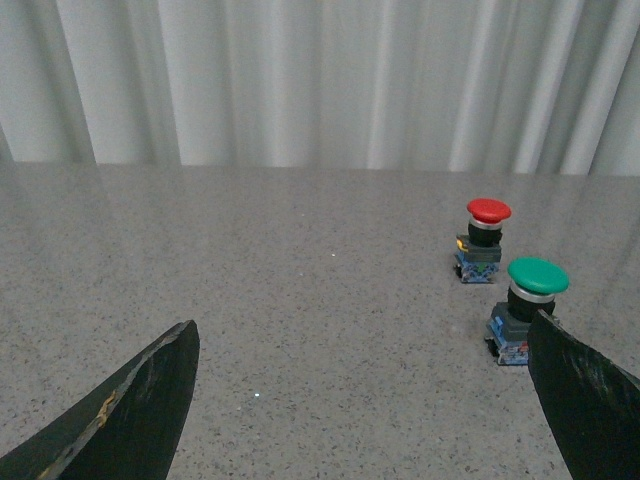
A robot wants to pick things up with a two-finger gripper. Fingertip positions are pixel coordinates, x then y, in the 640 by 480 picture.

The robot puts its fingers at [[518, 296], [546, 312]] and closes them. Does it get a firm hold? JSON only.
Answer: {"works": false, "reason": "too_narrow"}

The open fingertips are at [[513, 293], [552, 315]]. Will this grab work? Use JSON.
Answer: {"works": false, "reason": "too_narrow"}

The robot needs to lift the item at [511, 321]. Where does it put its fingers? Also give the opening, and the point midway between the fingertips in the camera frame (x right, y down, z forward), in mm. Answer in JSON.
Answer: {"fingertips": [[484, 292], [574, 322]], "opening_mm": 60, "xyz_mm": [148, 43, 282]}

